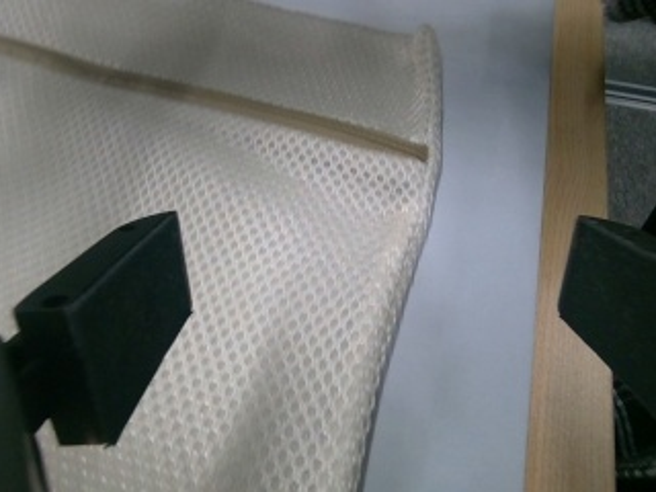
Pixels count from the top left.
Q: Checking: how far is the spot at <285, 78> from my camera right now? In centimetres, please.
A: Roughly 19.5 centimetres.
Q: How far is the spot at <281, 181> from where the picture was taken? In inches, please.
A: The depth is 6.5 inches.
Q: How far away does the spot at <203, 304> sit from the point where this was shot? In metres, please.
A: Maybe 0.144 metres.
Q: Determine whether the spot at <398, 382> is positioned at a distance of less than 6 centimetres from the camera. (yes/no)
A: no
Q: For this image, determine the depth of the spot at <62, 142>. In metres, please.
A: Roughly 0.177 metres.
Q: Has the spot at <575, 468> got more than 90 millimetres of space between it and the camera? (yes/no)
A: yes
